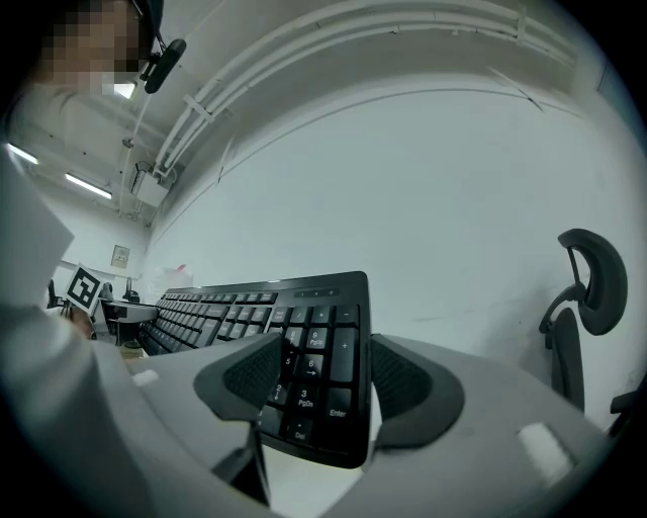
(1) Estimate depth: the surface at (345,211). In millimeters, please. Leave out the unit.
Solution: 540
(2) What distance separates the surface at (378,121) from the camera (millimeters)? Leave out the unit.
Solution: 595
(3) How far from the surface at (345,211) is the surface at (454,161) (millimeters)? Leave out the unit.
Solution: 475
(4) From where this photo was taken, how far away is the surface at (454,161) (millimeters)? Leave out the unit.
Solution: 415
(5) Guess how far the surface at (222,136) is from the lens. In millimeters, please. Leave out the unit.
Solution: 1646
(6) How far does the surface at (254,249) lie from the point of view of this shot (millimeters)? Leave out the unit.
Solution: 684
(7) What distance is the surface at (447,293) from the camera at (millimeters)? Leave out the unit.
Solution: 351
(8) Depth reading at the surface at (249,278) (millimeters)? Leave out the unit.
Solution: 650
